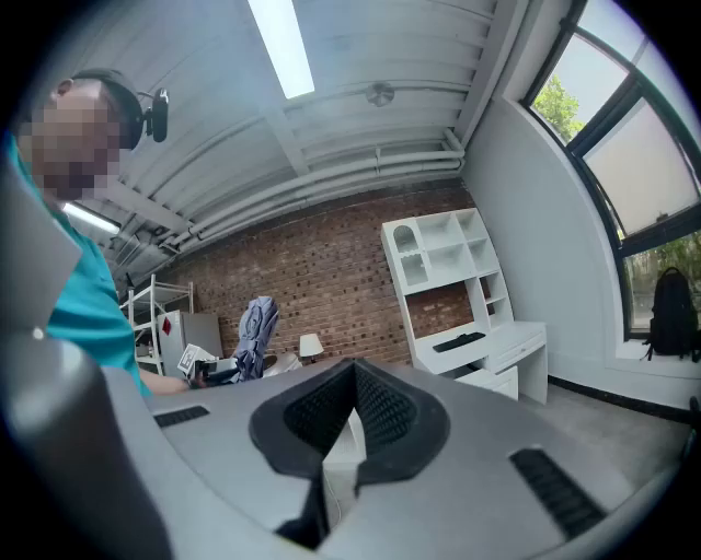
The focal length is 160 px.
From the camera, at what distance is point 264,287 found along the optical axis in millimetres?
1773

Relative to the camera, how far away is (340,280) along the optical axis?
66.48 inches

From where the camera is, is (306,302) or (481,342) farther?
(306,302)

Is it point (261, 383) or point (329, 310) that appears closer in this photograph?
point (261, 383)

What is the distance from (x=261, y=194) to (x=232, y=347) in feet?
5.928

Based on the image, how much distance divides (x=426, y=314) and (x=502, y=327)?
710 mm

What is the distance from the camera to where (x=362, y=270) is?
5.515 ft

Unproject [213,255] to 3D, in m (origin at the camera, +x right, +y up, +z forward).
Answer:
(-2.020, 0.356, 1.959)

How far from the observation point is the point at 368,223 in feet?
5.789

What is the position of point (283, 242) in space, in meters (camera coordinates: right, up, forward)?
(-0.829, 0.447, 1.844)

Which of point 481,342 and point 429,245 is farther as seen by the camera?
point 429,245

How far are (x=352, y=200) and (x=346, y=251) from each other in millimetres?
642

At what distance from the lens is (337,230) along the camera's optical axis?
1.789 m

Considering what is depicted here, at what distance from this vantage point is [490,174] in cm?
128.4

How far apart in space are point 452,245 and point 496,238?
29.26 inches

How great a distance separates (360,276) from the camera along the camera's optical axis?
5.488 feet

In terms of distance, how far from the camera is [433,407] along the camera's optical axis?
0.171 ft

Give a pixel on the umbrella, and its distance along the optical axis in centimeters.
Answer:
[256,327], 31.0 centimeters
